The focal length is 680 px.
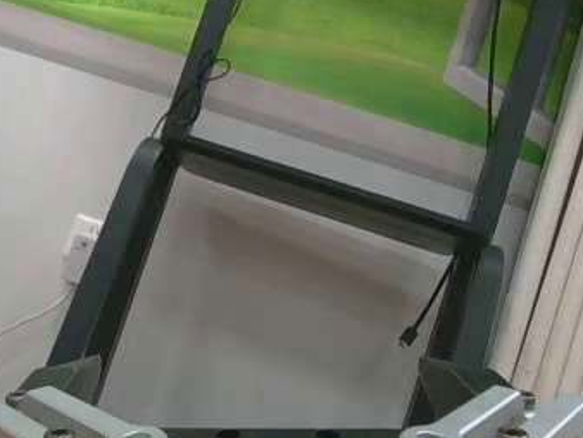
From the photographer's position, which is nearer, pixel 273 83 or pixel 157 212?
pixel 157 212

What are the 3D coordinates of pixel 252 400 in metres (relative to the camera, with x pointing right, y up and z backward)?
(-0.069, -0.320, -1.186)

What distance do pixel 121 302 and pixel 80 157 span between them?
0.306m

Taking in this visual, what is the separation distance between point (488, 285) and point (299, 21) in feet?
1.951

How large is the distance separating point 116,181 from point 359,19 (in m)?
0.533

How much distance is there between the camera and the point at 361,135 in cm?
122.9

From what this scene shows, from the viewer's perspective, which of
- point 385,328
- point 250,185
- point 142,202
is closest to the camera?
point 142,202

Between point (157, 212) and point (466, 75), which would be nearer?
point (157, 212)

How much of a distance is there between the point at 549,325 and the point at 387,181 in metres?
0.355

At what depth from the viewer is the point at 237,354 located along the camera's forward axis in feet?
3.909

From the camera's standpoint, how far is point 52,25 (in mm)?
1229

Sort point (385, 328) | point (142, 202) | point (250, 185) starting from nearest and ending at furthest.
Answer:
point (142, 202), point (250, 185), point (385, 328)

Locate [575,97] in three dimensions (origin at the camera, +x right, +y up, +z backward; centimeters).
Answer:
(45.5, 19.6, -112.9)

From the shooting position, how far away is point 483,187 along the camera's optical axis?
108.7 centimetres

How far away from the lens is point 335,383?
119.4 centimetres

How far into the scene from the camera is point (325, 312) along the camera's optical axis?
120.3 centimetres

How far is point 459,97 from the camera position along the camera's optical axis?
1241 mm

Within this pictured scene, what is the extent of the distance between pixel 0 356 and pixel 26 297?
11.6cm

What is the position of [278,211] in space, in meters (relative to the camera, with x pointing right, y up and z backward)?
(-0.025, 0.014, -1.214)

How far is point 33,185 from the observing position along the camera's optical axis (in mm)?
1206

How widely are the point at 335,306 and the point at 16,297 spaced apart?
57.7 cm

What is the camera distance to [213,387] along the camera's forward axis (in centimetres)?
118.5

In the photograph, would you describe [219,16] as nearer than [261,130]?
Yes
